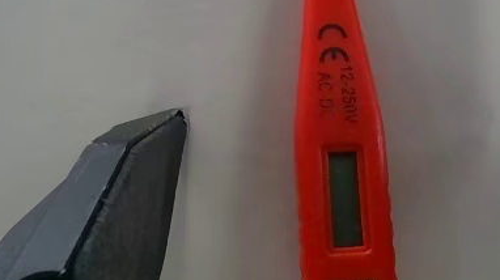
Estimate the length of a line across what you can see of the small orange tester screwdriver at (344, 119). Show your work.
True size ≈ 1.6 cm
Edges: (297, 122), (382, 118)
Size in pixels = √((382 - 297)² + (122 - 118)²) = 85 px
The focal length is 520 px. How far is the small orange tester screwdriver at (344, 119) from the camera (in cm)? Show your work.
Distance = focal length × true size / size in pixels = 520 × 1.6 / 85 = 9.8 cm
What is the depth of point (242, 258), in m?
0.101
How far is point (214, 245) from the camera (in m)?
0.101
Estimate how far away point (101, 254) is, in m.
0.064
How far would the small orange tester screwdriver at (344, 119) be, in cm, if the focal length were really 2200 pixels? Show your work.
Distance = focal length × true size / size in pixels = 2200 × 1.6 / 85 = 41.4 cm
